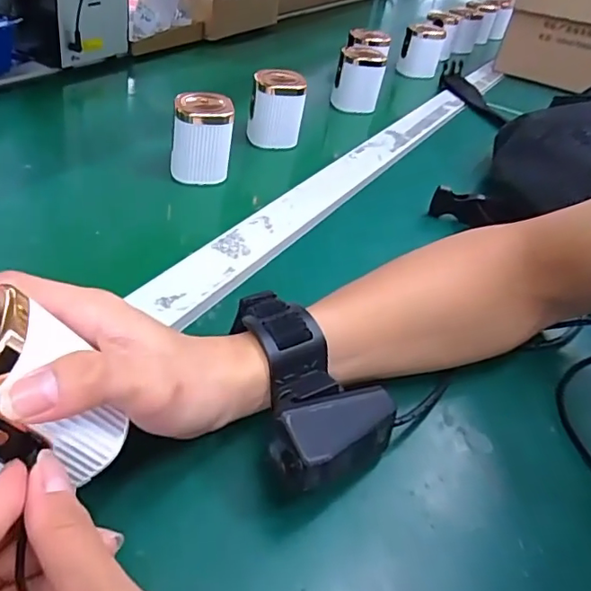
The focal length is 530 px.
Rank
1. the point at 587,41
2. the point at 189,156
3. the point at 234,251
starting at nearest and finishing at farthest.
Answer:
1. the point at 234,251
2. the point at 189,156
3. the point at 587,41

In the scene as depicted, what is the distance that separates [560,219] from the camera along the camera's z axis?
35.5 cm

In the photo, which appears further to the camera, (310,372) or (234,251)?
(234,251)

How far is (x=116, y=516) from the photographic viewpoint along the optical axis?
0.853 ft

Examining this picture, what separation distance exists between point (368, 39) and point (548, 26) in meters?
0.299

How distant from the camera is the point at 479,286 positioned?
33.9 cm

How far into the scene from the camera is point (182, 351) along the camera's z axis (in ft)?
0.806

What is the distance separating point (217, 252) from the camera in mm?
400

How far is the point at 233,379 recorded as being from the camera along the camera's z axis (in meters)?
0.262

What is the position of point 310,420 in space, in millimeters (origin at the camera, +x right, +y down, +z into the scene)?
(4, 55, 264)

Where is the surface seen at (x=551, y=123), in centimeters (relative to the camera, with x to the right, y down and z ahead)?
(24.3, -17.0, 53.9)

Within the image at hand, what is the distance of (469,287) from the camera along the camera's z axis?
1.105 feet

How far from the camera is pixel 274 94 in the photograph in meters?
0.516

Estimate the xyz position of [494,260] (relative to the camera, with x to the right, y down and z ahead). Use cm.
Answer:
(11.6, -2.5, 34.5)

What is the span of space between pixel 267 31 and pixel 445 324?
0.775m

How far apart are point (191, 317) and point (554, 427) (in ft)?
0.725

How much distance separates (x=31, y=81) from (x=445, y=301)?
0.563 meters

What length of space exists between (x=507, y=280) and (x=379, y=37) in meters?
0.512

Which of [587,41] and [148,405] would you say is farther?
[587,41]

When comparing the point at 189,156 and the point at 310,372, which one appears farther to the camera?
the point at 189,156

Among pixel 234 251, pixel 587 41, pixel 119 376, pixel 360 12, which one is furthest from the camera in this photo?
pixel 360 12

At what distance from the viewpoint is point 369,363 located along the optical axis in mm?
315

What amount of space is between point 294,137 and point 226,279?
23.9 cm
